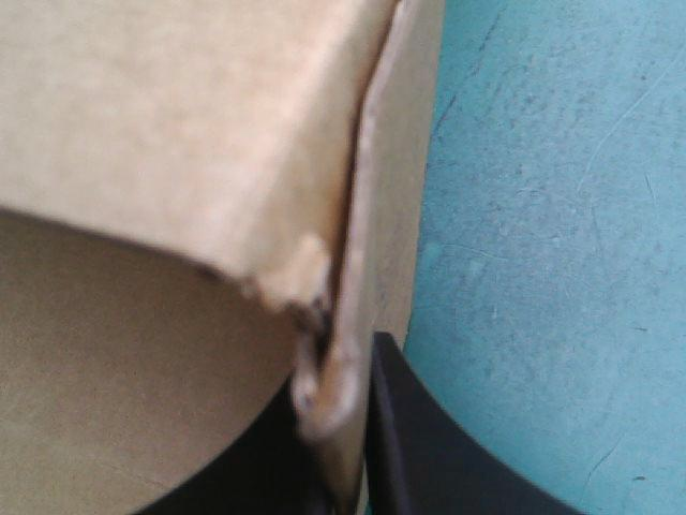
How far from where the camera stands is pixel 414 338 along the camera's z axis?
238 mm

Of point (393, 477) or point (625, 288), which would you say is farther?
point (625, 288)

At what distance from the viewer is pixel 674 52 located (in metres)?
0.256

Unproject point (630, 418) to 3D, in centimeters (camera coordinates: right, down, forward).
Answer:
(11.1, 7.2, 20.6)

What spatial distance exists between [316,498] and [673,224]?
22.3cm

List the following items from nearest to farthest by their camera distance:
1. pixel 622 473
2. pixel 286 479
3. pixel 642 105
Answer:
pixel 286 479 < pixel 622 473 < pixel 642 105

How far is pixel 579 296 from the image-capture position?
0.227 m

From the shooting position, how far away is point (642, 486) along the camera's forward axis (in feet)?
0.647

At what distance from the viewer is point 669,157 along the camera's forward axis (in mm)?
239

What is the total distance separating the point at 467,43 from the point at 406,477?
264 mm

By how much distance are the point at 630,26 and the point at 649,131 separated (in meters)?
0.061

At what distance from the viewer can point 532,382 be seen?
0.719 ft

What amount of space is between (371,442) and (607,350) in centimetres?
16.4

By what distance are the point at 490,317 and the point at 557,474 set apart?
0.065m

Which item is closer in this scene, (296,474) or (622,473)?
(296,474)

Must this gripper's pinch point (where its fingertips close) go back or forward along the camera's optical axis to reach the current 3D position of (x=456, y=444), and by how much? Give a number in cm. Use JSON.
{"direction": "back", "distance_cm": 4.6}

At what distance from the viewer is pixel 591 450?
0.674 ft

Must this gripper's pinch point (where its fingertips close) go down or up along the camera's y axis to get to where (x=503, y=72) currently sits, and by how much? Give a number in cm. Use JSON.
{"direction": "up", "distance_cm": 11.5}

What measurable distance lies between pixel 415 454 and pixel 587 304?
178mm

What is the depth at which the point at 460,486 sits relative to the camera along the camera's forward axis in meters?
0.065

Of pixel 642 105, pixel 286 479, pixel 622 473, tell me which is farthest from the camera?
pixel 642 105

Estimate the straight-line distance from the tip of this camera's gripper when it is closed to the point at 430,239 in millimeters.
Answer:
140

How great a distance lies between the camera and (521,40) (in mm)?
280

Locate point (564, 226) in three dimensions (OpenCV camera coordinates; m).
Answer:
(0.100, -0.003, 0.240)

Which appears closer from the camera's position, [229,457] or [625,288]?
[229,457]

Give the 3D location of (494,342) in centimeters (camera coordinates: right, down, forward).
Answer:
(6.5, 4.7, 22.8)

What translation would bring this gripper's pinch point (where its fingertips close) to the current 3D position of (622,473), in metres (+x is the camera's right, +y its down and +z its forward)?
(0.104, 0.058, 0.078)
